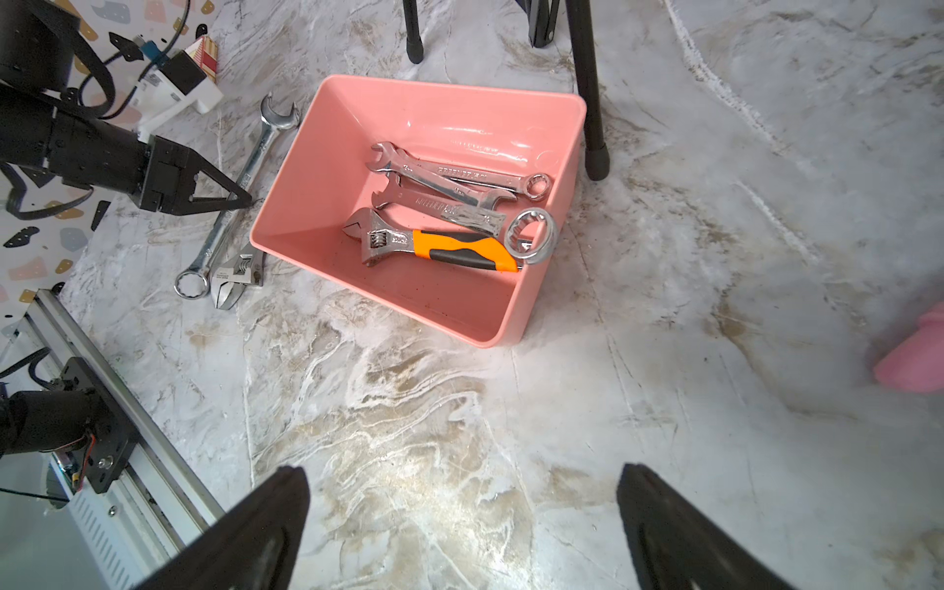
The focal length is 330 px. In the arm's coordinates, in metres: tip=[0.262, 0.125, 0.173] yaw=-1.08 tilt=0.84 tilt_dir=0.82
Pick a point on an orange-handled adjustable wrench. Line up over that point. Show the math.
Orange-handled adjustable wrench: at (459, 250)
Spot straight below the gripper: (544, 440)
Offset right in the image ~ -0.058 m
Offset up in the image ~ 0.139 m
Image right, in the arm's axes = (cos(yaw), sin(yaw)) = (cos(-1.08), sin(-1.08)) = (0.471, -0.882)
Image up, in the arm's axes = (-sin(yaw), cos(yaw)) = (0.882, 0.471)
Move = offset right * image right + offset up * image up = -0.058 * (0.471, -0.882) + 0.139 * (0.882, 0.471) = (0.095, 0.117) m
Goal = tip + move = (0.262, 0.125) + (0.095, 0.117) = (0.357, 0.242) m
Length of the move = sqrt(0.095**2 + 0.117**2) = 0.151 m
Lined up already (within 0.02 m)? 0.151 >= 0.02, so no
